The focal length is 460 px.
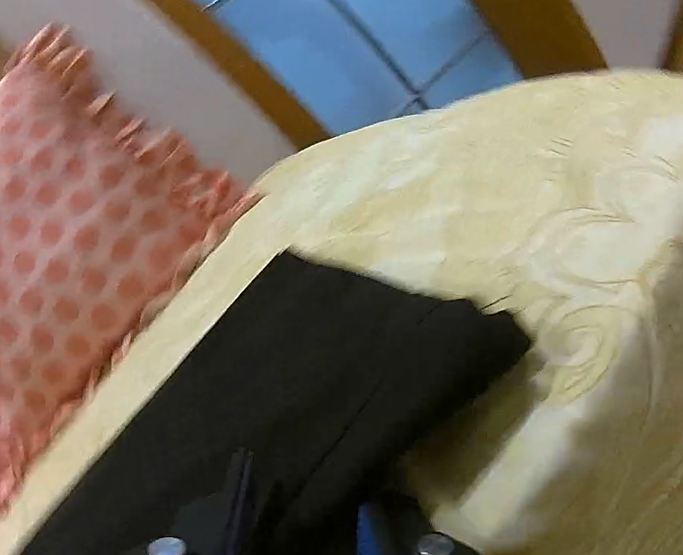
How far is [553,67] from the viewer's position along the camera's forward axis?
1241 millimetres

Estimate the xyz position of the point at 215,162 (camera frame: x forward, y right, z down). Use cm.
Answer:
(65.1, -18.1, -17.5)

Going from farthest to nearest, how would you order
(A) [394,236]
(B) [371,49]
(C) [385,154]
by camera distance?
(B) [371,49], (C) [385,154], (A) [394,236]

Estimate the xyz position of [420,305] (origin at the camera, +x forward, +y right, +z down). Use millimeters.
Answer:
(130, 23, 8)

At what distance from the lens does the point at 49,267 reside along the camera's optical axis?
1.307 feet

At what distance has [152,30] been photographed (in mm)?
589

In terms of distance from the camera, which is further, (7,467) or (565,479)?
(7,467)

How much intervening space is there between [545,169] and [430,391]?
0.336 ft

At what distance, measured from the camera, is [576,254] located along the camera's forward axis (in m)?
0.116

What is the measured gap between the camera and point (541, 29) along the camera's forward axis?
1.174m

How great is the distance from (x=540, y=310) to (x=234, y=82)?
26.12 inches

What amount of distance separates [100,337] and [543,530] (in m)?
0.447

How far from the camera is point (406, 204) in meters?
0.211

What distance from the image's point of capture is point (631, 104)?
0.147m

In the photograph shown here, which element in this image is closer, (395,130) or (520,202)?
(520,202)

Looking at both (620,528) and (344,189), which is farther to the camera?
(344,189)

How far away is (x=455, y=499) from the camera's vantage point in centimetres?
8.9

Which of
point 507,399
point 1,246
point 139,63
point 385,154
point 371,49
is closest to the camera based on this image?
point 507,399

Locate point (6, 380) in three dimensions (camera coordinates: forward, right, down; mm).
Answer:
(391, -360, 99)

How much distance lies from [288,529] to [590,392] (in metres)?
0.074

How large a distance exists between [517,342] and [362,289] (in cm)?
6.9

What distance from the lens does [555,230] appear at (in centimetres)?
12.8

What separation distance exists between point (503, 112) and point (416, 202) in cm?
7.2
